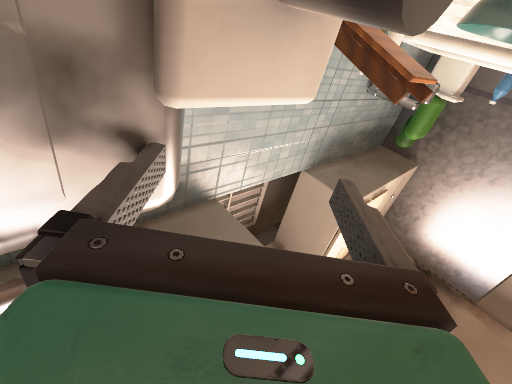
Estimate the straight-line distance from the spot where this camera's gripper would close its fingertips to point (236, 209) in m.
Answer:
1.805

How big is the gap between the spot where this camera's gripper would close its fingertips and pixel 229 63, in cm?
6.7

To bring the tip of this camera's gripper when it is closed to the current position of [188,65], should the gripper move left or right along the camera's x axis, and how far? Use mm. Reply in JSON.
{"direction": "left", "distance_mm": 27}

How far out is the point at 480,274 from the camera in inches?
85.30

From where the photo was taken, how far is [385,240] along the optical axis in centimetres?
11.7

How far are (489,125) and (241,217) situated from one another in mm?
2000

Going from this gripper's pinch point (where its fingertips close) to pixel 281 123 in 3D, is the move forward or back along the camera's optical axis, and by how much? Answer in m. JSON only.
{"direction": "forward", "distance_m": 1.062}

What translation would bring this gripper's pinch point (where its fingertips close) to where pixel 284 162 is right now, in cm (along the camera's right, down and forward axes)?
(16.5, -15.8, 128.6)

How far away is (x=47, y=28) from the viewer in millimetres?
97

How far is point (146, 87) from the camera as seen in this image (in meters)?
0.133

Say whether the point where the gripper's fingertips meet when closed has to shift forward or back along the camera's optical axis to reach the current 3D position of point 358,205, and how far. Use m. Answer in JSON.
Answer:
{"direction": "back", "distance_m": 0.024}

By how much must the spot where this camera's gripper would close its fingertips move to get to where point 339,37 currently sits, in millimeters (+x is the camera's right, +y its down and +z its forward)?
(159, -279, 311)

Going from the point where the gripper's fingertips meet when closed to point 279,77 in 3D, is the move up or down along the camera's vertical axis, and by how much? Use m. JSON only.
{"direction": "up", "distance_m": 0.056}

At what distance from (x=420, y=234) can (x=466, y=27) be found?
2.450m

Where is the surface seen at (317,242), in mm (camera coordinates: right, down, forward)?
(421, 346, 1736)

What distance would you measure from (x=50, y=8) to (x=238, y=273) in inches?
4.67

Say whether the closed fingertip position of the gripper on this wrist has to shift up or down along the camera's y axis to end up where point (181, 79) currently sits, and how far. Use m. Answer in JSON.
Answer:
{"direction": "up", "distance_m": 0.038}

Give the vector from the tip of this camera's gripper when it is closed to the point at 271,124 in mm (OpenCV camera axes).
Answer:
(74, -303, 1016)

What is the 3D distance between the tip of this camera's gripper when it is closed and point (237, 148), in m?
0.973

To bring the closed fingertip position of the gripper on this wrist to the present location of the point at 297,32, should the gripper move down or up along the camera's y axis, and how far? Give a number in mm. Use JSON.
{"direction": "up", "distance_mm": 76}
